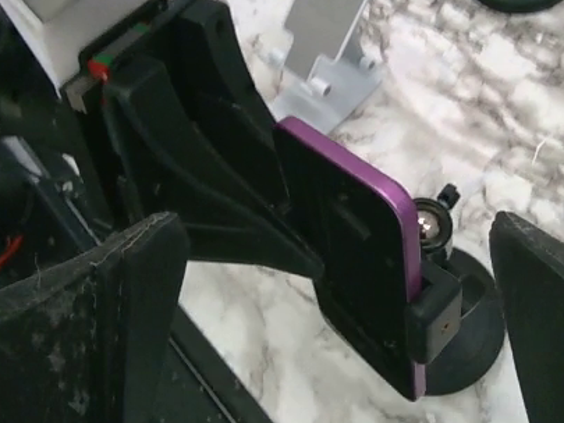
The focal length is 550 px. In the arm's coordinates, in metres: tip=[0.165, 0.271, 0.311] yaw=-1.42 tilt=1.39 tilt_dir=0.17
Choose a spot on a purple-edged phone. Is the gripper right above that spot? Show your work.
Purple-edged phone: pixel (354, 213)
Spot straight below the gripper: (372, 314)
Offset right in the image ≈ 0.000 m
Offset up in the image ≈ 0.022 m
Image right, in the arm's axes = (cos(yaw), sin(yaw)) = (cos(-1.42), sin(-1.42)) = (0.150, -0.989)
Image up, in the arm's axes = (-sin(yaw), cos(yaw)) = (0.989, 0.150)
Move = offset right × image right + offset up × image up = 0.000 × (0.150, -0.989) + 0.022 × (0.989, 0.150) = (0.022, 0.003) m
Target = tip + move = (0.165, 0.271) + (0.022, 0.003) = (0.187, 0.274) m
Distance to move = √(0.022² + 0.003²) = 0.022 m
Lined up (within 0.02 m)? 0.022 ≥ 0.02, so no
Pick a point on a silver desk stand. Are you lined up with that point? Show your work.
Silver desk stand: pixel (319, 32)
Spot straight below the gripper: (372, 314)
Offset right in the image ≈ -0.045 m
Offset up in the image ≈ 0.245 m
Image right, in the arm's axes = (cos(yaw), sin(yaw)) = (cos(-1.42), sin(-1.42)) = (0.150, -0.989)
Image up, in the arm's axes = (-sin(yaw), cos(yaw)) = (0.989, 0.150)
Move = offset right × image right + offset up × image up = -0.045 × (0.150, -0.989) + 0.245 × (0.989, 0.150) = (0.236, 0.081) m
Target = tip + move = (0.165, 0.271) + (0.236, 0.081) = (0.401, 0.352) m
Distance to move = √(0.236² + 0.081²) = 0.250 m
Lined up (within 0.02 m)? 0.250 ≥ 0.02, so no
